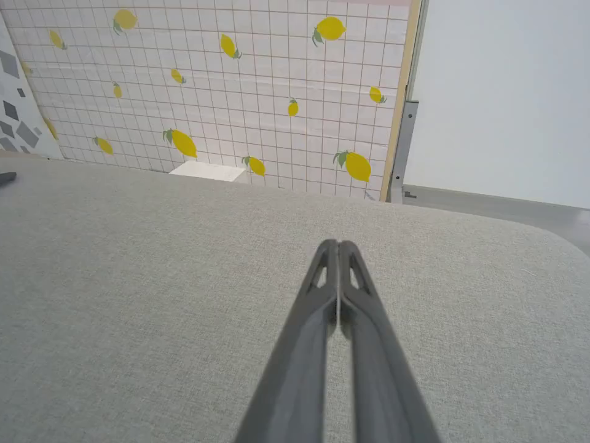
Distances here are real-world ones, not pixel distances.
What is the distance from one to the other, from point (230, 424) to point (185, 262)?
16.3 centimetres

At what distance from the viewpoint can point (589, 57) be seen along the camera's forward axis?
0.669m

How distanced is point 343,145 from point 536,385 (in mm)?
713

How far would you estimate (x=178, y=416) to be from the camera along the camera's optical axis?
19.7cm

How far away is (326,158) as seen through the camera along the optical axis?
2.882 feet

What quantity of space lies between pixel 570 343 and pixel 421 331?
14.2 cm

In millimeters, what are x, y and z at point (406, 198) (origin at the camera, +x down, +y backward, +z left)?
(-82, -1054, -400)

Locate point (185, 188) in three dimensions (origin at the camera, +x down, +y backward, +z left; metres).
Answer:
(-0.046, -0.446, 0.154)

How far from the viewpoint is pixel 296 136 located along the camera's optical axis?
874mm

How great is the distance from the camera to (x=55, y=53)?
96.5 centimetres

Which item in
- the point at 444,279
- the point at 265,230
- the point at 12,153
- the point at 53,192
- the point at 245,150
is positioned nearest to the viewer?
the point at 444,279

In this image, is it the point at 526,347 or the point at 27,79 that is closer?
the point at 526,347

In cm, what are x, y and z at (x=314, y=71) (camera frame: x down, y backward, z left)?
(-37.8, -76.0, -5.1)

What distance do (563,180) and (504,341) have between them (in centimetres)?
91.2

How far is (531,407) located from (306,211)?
293 millimetres

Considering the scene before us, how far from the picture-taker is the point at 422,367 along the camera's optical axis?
225 mm

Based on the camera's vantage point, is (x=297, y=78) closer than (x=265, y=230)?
No

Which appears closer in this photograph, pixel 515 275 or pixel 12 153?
pixel 515 275

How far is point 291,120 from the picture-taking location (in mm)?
851

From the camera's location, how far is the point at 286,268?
0.305 metres

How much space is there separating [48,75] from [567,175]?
1.669m

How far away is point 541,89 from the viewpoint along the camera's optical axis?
0.741 meters

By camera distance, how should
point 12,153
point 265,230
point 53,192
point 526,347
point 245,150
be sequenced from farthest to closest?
point 12,153, point 245,150, point 53,192, point 265,230, point 526,347
